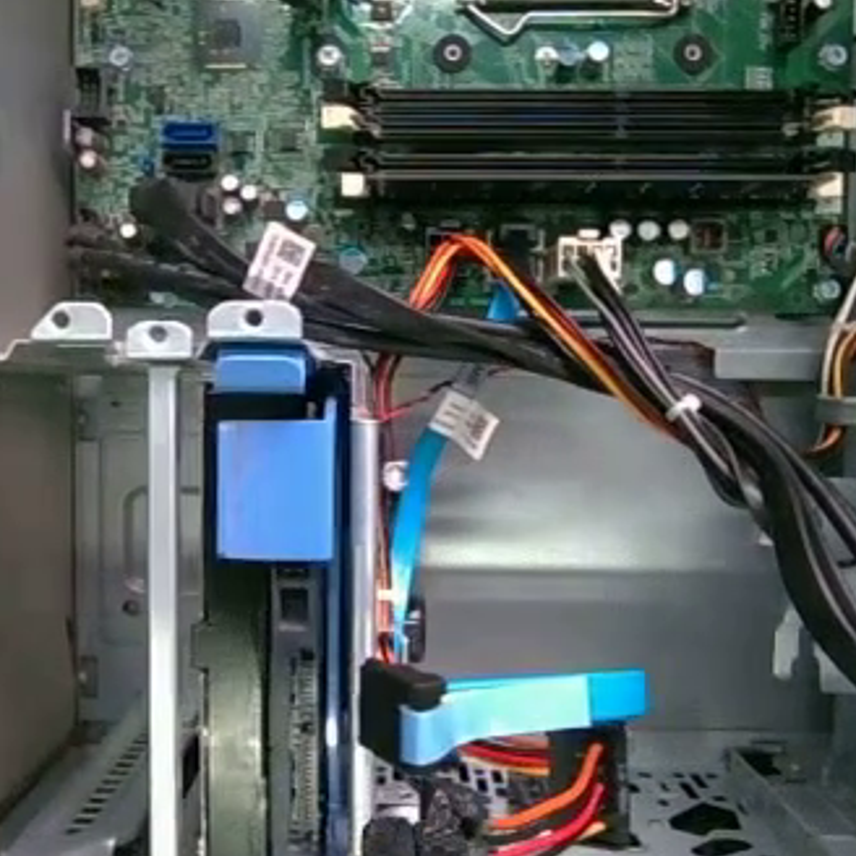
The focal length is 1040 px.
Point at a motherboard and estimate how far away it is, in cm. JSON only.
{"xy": [551, 37], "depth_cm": 32.1}
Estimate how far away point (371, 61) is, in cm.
32.3
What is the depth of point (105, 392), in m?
0.348
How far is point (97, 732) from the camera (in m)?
0.347
